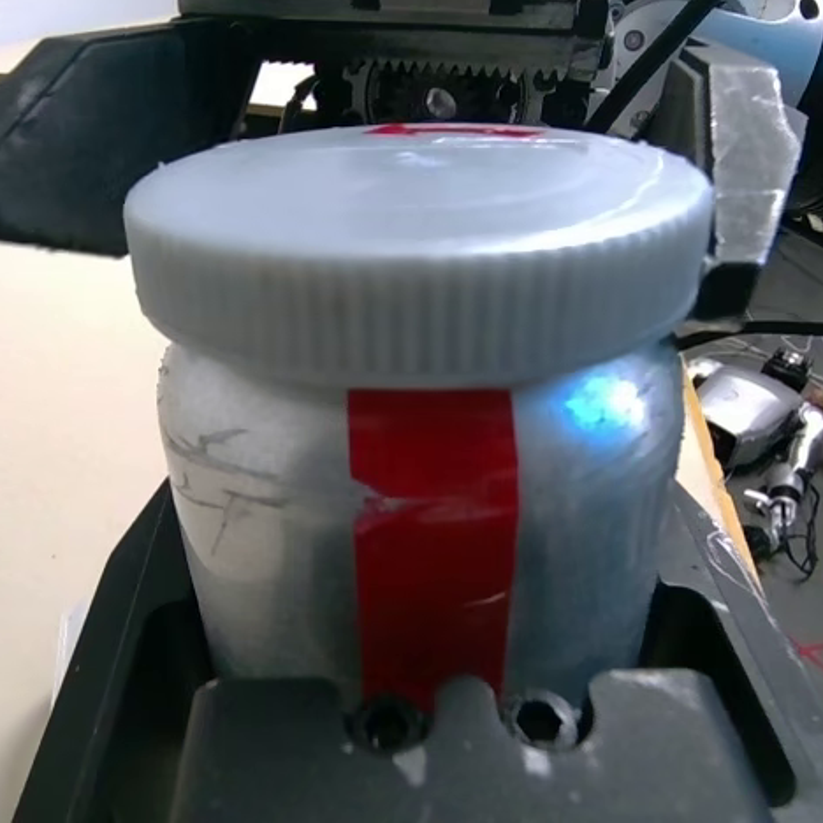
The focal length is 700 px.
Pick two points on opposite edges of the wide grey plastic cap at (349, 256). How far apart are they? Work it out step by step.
Actual size: about 5.3 cm
Opposite edges: (132, 256), (704, 256)
Size in pixels = 704 - 132 = 572 px
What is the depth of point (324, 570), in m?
0.067
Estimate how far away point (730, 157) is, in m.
0.082
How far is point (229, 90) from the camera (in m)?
0.141
